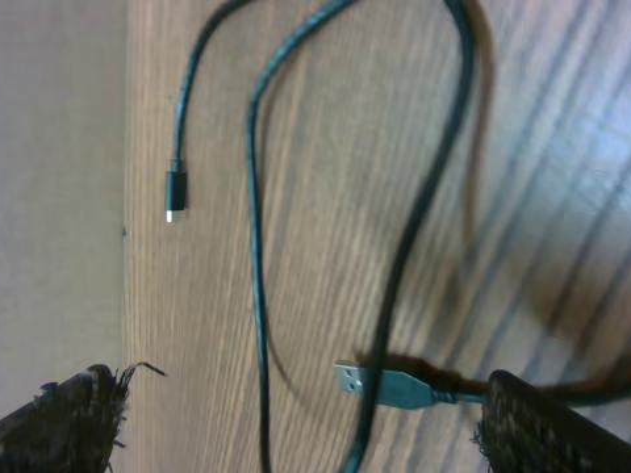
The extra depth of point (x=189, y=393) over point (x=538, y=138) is 7 inches.
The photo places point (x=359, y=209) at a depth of 7 inches.
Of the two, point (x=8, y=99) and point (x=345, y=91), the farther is point (x=8, y=99).
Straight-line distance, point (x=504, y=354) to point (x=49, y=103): 11 inches.
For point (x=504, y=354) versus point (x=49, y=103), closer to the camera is point (x=504, y=354).
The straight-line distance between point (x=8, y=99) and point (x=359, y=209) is 9 inches.
